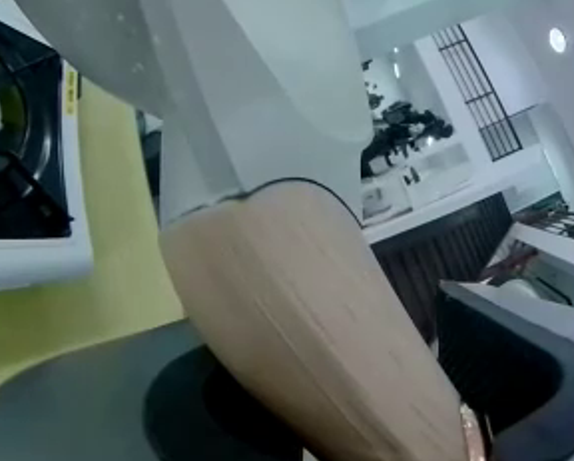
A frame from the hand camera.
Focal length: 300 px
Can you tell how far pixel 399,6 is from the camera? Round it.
~2 ft.

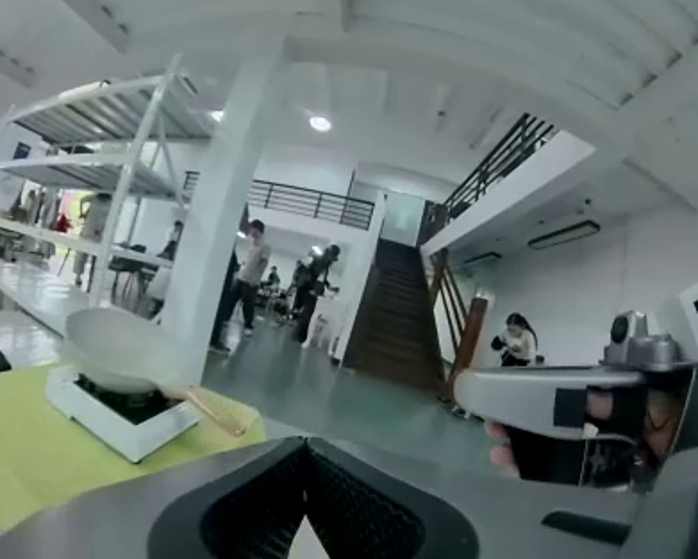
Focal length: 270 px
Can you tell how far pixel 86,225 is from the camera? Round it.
~9 ft.

